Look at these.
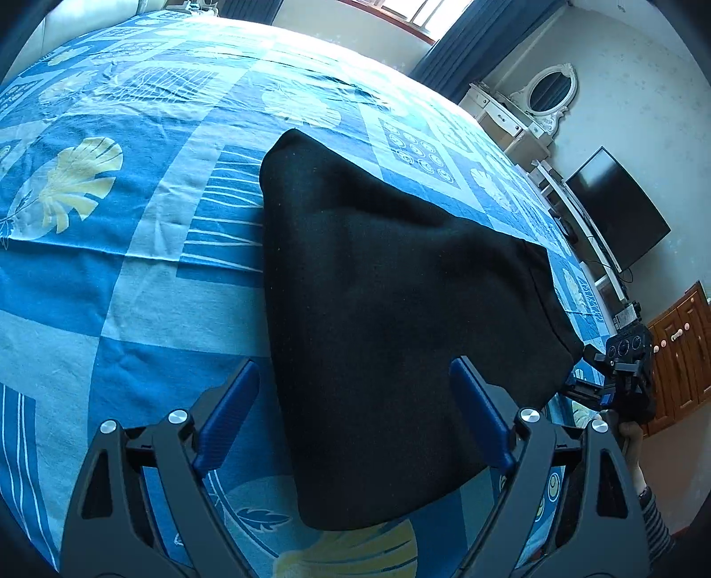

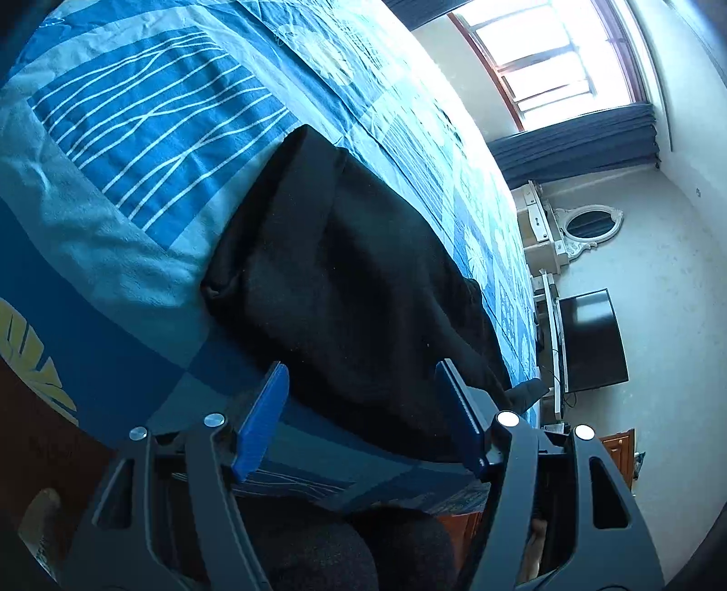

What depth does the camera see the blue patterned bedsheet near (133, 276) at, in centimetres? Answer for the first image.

12.2 centimeters

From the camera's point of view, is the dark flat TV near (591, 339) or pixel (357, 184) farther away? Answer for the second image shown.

The dark flat TV near (591, 339)

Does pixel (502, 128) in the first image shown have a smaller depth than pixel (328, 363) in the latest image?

No

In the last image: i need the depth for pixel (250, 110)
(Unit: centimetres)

15.4 centimeters

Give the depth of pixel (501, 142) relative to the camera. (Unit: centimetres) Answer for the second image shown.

244.8 centimeters

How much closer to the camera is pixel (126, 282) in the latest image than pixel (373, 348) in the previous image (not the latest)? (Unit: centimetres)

5.5 centimeters

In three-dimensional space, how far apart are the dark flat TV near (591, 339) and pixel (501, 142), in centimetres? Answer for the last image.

218.8 centimeters

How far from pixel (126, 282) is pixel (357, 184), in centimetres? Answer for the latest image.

15.5 centimeters

